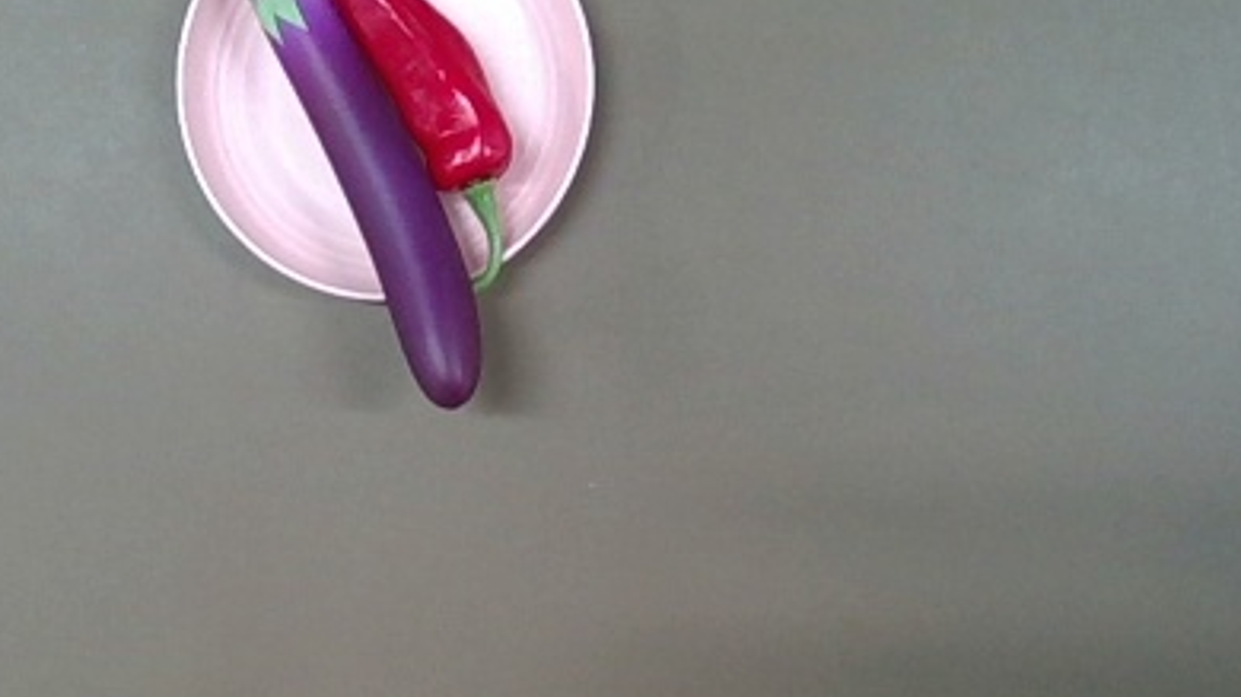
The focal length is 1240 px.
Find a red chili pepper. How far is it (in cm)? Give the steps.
Pixel: (424, 58)
Edges: (400, 108), (482, 66)
Apparent span = sqrt((482 - 400)^2 + (108 - 66)^2) = 92 px
Physical span ≈ 4.3 cm
Distance = focal length * physical span / apparent span = 1240 * 4.3 / 92 = 58.0 cm
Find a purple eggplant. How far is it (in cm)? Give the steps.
Pixel: (383, 176)
Edges: (329, 160), (405, 126)
Apparent span = sqrt((405 - 329)^2 + (160 - 126)^2) = 83 px
Physical span ≈ 3.8 cm
Distance = focal length * physical span / apparent span = 1240 * 3.8 / 83 = 56.8 cm
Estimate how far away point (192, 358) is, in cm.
63.7
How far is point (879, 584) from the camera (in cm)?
63.8
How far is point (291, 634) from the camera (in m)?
0.661
